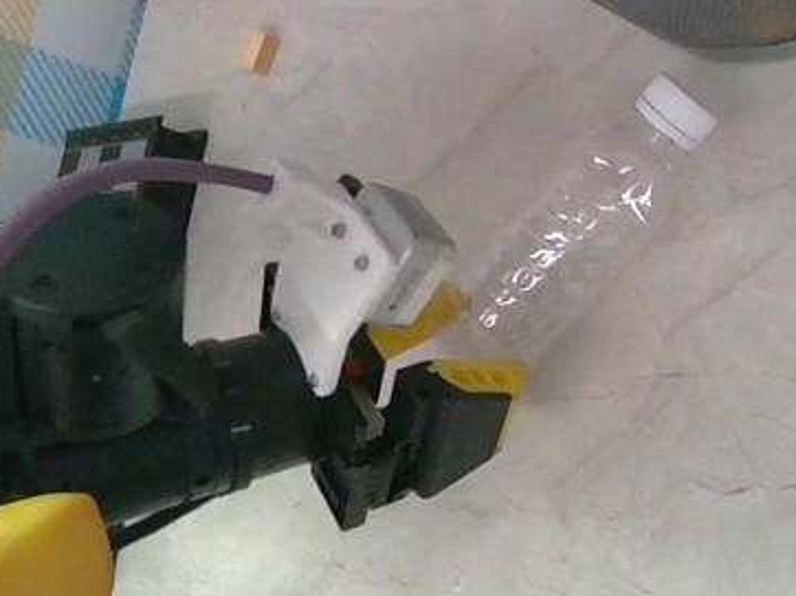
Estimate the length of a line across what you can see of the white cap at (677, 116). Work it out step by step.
True size ≈ 3.7 cm
Edges: (645, 89), (704, 140)
Size in the image = √((704 - 645)² + (140 - 89)²) = 78 px
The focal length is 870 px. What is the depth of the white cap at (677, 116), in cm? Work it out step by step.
Depth = focal length · true size / size in the image = 870 · 3.7 / 78 = 41.3 cm
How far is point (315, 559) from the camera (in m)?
0.498
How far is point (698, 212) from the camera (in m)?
0.388
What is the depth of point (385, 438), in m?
0.342
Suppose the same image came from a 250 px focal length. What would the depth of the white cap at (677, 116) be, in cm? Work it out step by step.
Depth = focal length · true size / size in the image = 250 · 3.7 / 78 = 11.9 cm
